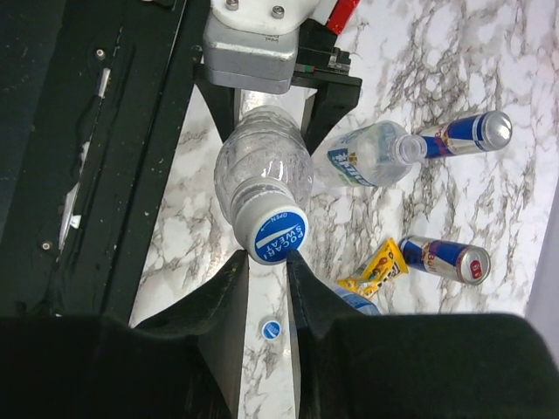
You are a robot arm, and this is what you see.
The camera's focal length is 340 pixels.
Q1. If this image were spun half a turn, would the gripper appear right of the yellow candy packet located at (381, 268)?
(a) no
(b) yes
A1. b

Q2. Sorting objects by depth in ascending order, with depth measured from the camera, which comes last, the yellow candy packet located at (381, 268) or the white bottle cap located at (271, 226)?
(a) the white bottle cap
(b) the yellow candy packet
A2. b

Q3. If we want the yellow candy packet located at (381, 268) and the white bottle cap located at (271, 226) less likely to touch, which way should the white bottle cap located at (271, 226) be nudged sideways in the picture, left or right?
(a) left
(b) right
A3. a

